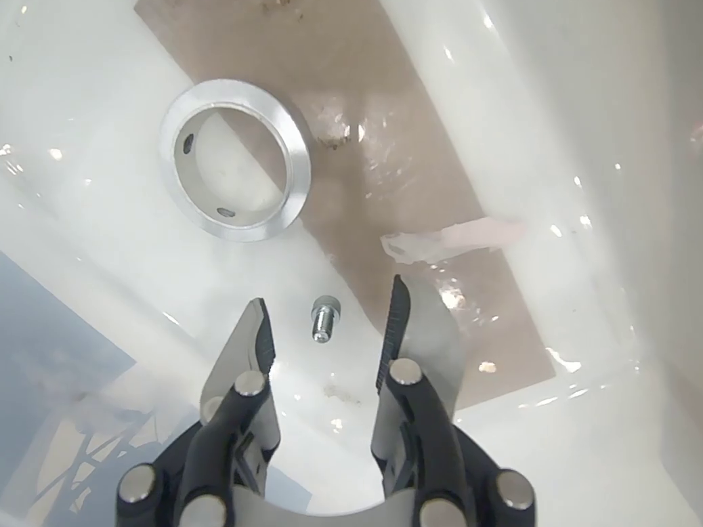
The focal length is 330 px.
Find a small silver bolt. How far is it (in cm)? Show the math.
Location: (321, 321)
Opposite edges: (317, 342), (330, 296)
Size in the image = sqrt((330 - 317)^2 + (342 - 296)^2) = 48 px
Actual size: about 2.1 cm
Depth = focal length * actual size / size in the image = 330 * 2.1 / 48 = 14.4 cm
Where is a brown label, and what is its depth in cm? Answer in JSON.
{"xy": [349, 46], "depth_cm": 9.5}
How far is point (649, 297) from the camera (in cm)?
13.2
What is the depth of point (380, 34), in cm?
9.3
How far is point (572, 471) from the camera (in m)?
0.210
